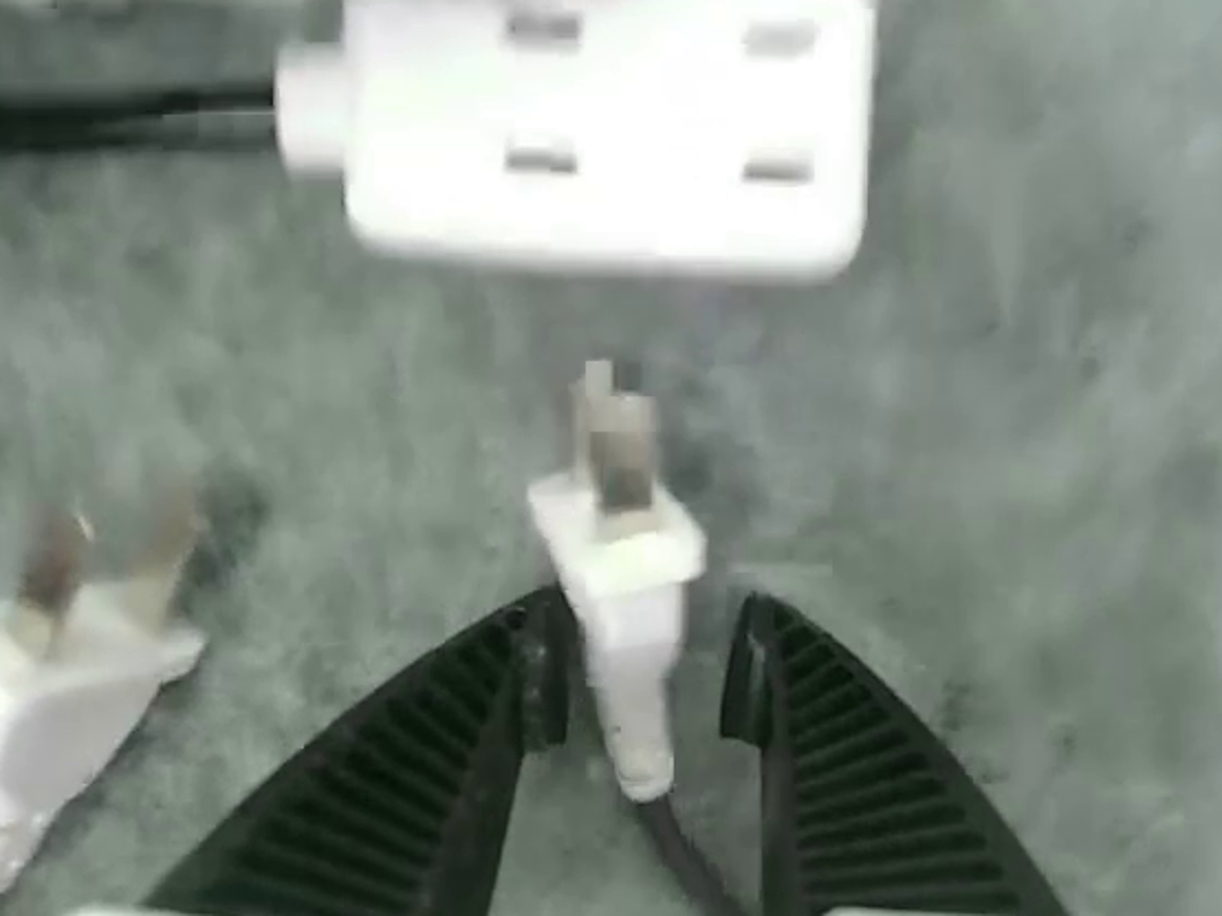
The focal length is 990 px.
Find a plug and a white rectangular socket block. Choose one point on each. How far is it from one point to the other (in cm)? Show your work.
Plug: at (56, 670), depth ≈ 9.6 cm
White rectangular socket block: at (657, 113), depth ≈ 9.3 cm
Offset in the image plane ≈ 7.8 cm
Depth offset = 9.6 − 9.3 = 0.3 cm
Total distance = √(offset in the image plane² + depth offset²) = √(7.8² + 0.3²) = 7.8 cm
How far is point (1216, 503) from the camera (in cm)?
13.1
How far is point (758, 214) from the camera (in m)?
0.10
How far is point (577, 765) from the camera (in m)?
0.13
